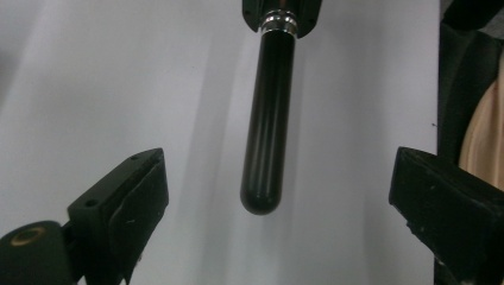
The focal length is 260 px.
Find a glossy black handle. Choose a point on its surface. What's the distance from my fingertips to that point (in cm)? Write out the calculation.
Where the fingertips would meet: at (274, 159), depth ≈ 11.4 cm
Glossy black handle: at (263, 169), depth ≈ 9.9 cm
Ahead = object depth - fingertip depth = 9.9 - 11.4 = -1.5 cm
Right of the fingertips ≈ -0.5 cm
Down from the fingertips ≈ 0.3 cm
Straight-line distance = √(ahead² + right² + down²) = √((-1.5)² + (-0.5)² + 0.3²) = 1.6 cm
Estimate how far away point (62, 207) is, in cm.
15.0
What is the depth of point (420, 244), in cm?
15.4
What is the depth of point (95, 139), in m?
0.161
